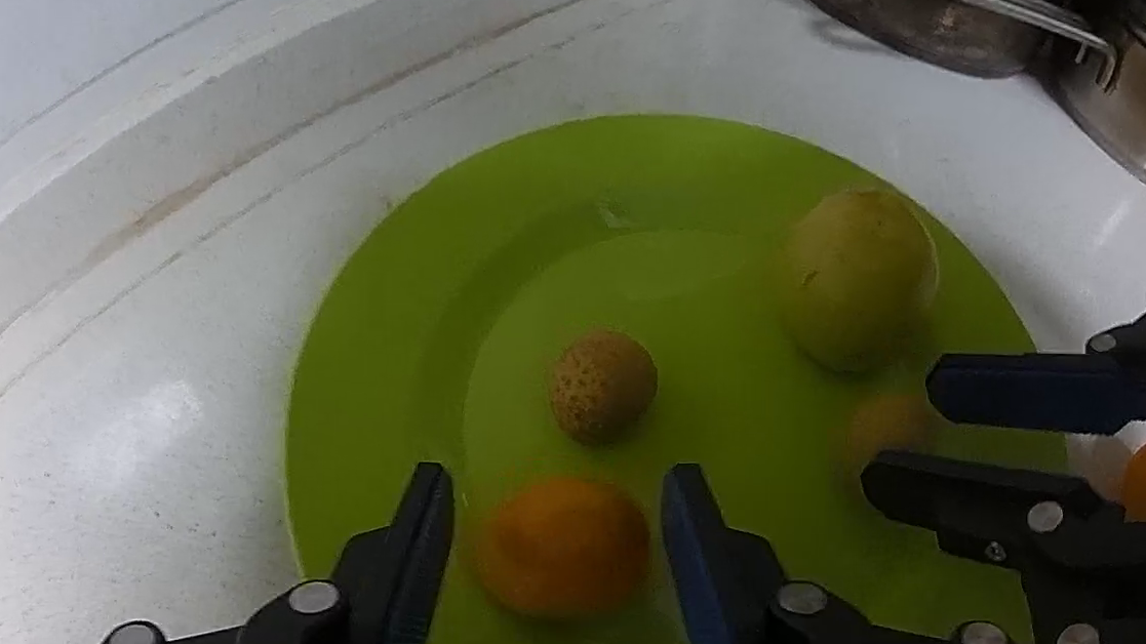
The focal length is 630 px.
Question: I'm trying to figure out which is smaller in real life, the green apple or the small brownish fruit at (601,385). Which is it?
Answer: the small brownish fruit

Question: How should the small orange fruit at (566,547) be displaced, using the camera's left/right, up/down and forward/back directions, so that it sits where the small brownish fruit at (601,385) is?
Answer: right 0.9 centimeters, up 3.0 centimeters and forward 2.9 centimeters

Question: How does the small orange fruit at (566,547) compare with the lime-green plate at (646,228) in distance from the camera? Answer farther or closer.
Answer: closer

